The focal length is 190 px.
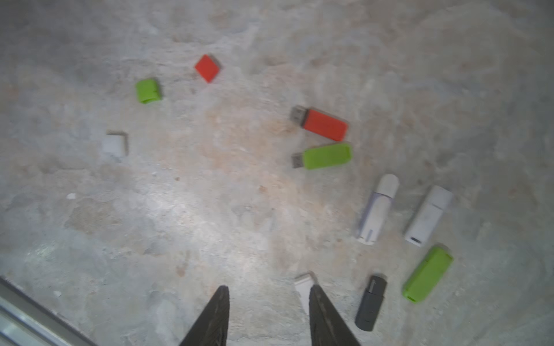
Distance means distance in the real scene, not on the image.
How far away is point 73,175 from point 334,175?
0.273 metres

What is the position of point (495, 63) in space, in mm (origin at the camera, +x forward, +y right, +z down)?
(178, 207, -102)

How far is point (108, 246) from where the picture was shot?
0.703 ft

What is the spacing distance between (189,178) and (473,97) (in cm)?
28.3

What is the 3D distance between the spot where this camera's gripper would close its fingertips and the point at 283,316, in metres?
0.149

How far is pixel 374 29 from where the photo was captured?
0.178 metres

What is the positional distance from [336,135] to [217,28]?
14.6 centimetres

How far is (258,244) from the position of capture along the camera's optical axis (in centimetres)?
20.7

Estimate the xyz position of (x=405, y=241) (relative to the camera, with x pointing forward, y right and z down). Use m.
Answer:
(0.200, 0.141, 0.056)

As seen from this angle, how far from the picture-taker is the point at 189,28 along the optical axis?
18.5cm

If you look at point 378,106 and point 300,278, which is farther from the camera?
point 300,278

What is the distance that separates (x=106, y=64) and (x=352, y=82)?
240 mm

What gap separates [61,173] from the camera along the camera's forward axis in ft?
0.678

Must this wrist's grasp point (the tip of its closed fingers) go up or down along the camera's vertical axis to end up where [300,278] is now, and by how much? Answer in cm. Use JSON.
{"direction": "down", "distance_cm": 4.4}

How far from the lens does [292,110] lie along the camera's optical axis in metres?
0.189

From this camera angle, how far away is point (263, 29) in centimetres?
18.2

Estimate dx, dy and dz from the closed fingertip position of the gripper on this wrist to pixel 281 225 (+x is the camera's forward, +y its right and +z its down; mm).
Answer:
(109, 12, -9)

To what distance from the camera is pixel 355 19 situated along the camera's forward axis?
0.584 ft

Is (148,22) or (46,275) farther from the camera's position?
(46,275)

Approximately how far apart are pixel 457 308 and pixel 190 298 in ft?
0.948

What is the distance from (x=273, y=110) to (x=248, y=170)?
0.061 m

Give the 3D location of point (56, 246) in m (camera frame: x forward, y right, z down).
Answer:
(0.217, -0.238, 0.066)

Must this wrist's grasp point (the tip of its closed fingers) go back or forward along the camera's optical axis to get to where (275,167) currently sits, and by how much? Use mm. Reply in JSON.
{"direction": "forward", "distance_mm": 102}

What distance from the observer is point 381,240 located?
7.93 inches
